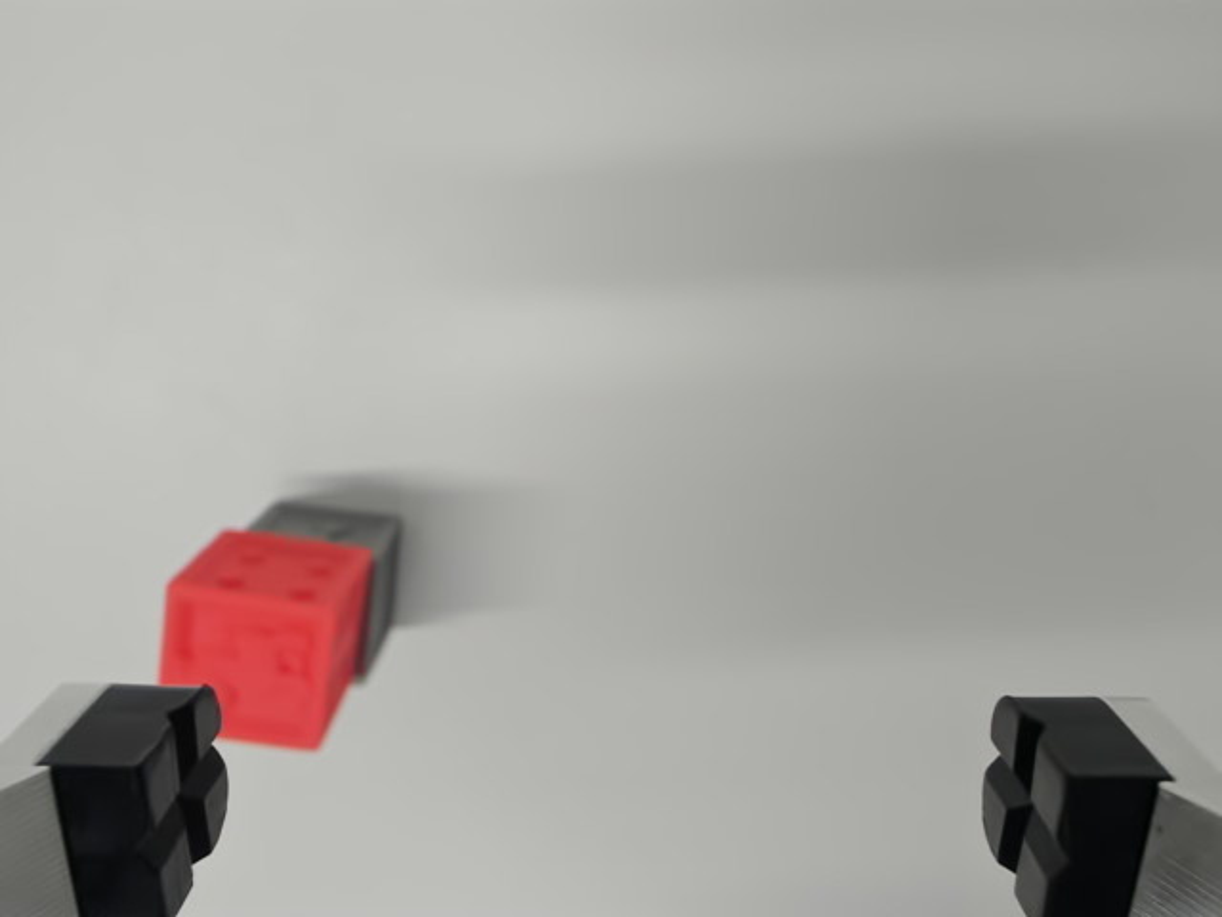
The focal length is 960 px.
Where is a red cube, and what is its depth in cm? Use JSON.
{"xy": [264, 612], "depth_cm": 31.6}
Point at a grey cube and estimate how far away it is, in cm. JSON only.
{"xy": [294, 516], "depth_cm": 40.3}
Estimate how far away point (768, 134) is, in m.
0.387
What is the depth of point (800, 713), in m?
0.445
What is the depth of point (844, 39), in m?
0.379
